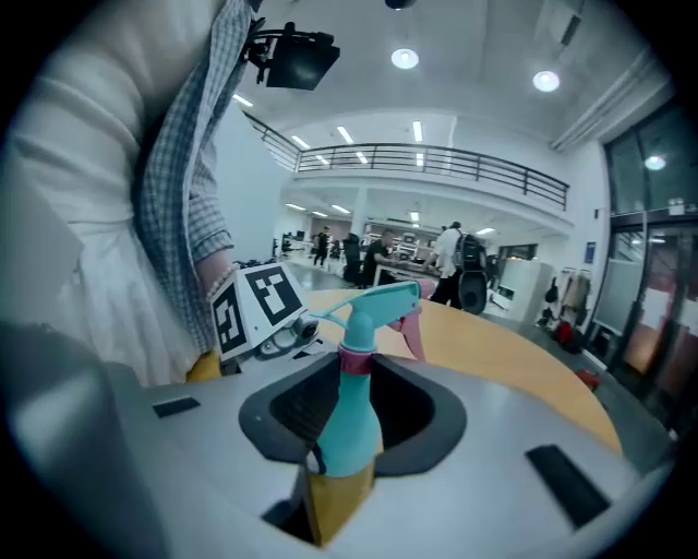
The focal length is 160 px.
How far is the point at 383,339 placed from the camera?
1.328ft

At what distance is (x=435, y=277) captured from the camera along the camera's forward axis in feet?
6.672

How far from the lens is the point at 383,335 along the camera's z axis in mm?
420
